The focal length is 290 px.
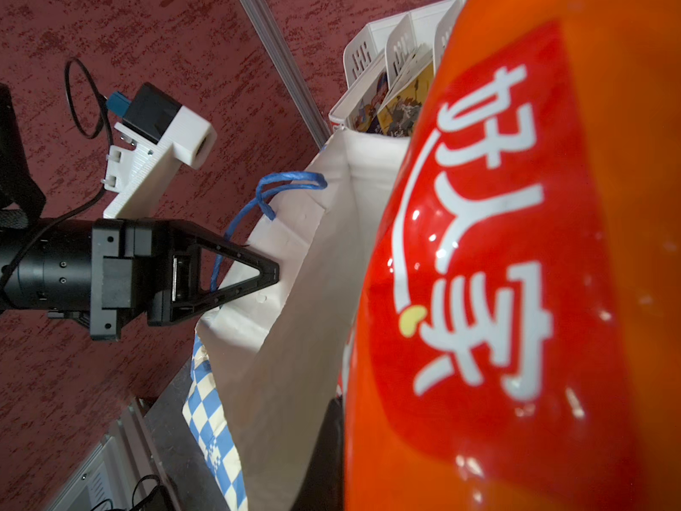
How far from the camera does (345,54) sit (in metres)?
0.466

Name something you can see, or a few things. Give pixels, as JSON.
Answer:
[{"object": "large orange-red condiment packet", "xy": [537, 288]}]

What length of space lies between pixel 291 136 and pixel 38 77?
1.466 feet

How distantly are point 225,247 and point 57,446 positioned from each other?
2.180 feet

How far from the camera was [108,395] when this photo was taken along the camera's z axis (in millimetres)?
590

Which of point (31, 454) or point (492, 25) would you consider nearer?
point (492, 25)

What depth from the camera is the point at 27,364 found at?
0.490 m

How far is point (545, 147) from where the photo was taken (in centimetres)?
5.0

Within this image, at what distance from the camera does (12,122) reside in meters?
0.163

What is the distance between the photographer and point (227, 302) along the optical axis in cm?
21.2

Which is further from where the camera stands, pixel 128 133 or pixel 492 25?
pixel 128 133

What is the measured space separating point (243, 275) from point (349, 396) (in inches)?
6.84

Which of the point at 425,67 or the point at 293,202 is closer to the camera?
the point at 293,202

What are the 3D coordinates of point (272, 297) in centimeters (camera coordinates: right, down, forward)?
(-5.3, 3.0, 22.4)

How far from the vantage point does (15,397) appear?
0.490 meters

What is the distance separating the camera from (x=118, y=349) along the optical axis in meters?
0.581

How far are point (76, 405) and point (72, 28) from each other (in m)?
0.602

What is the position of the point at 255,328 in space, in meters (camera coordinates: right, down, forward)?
(-0.063, 0.051, 0.216)
